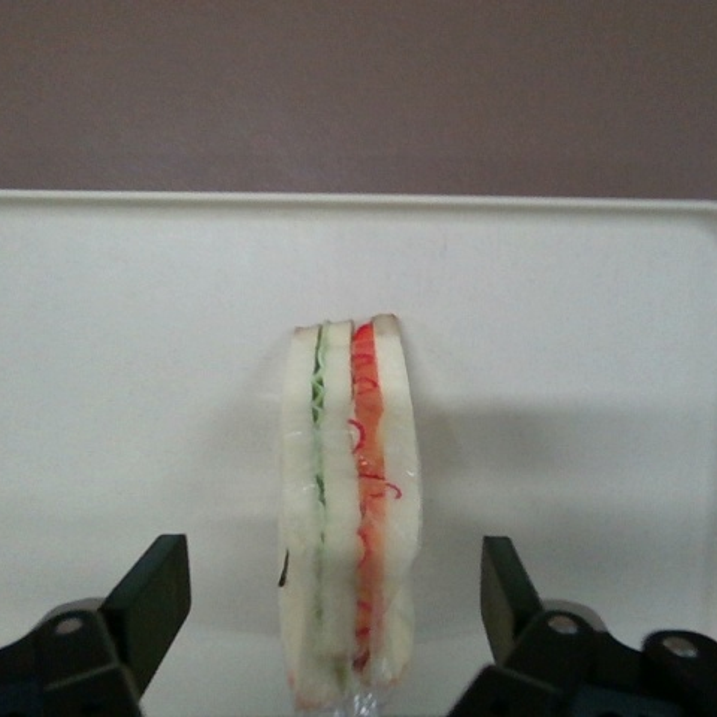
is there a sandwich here Yes
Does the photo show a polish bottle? No
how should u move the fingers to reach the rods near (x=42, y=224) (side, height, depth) Not visible
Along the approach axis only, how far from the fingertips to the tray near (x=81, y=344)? 0.103m
